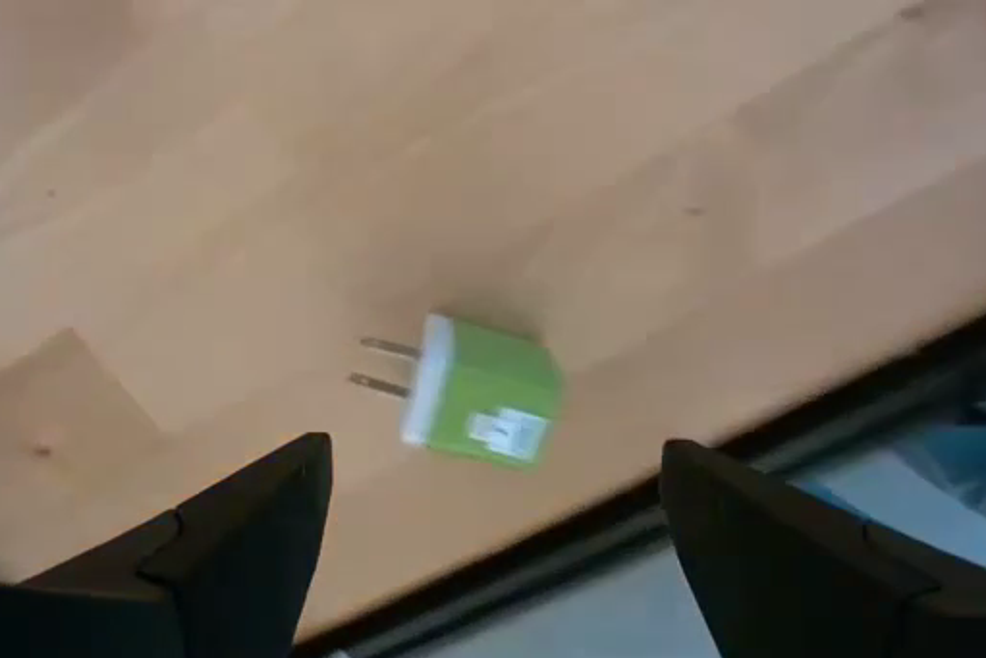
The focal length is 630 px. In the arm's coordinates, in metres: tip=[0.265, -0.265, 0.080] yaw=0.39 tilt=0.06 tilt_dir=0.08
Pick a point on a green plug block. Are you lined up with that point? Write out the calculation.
Green plug block: at (477, 394)
Where the gripper would land: (458, 331)
Offset right in the picture ≈ 0.005 m
Offset up in the picture ≈ -0.013 m
Picture right, in the arm's axes = (cos(yaw), sin(yaw)) = (cos(0.39), sin(0.39)) = (0.925, 0.380)
Picture up, in the arm's axes = (-sin(yaw), cos(yaw)) = (-0.380, 0.925)
Move = offset right * picture right + offset up * picture up = 0.005 * (0.925, 0.380) + (-0.013) * (-0.380, 0.925) = (0.010, -0.010) m
New position = tip + move = (0.265, -0.265) + (0.010, -0.010) = (0.275, -0.275) m
Distance to move = sqrt(0.010^2 + (-0.010)^2) = 0.014 m
Lined up (within 0.02 m)? 0.014 < 0.02, so yes
